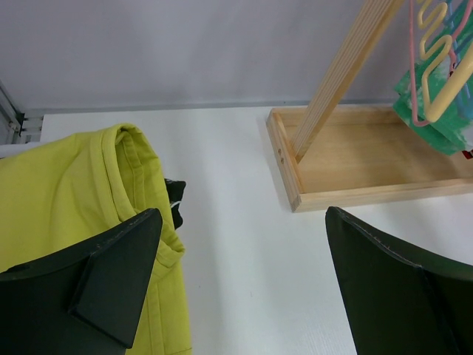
* **the upright post @ (344, 74) L/R:** right
* **tool tip to the upright post @ (344, 74) along axis (cm):** 29.6
